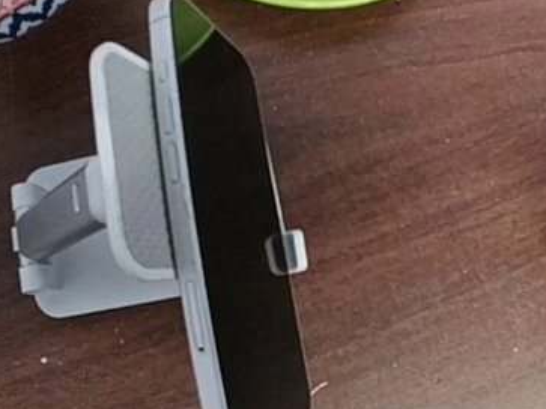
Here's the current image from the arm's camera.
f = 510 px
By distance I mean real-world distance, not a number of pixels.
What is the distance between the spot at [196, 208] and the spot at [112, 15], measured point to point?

15.3 cm

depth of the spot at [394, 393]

20.1 cm

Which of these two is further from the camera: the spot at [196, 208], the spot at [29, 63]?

the spot at [29, 63]

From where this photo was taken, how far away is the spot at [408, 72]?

23.1 cm

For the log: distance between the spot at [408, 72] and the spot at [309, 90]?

4.9 cm

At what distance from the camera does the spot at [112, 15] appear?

23.5 cm

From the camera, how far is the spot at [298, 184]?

21.9 cm

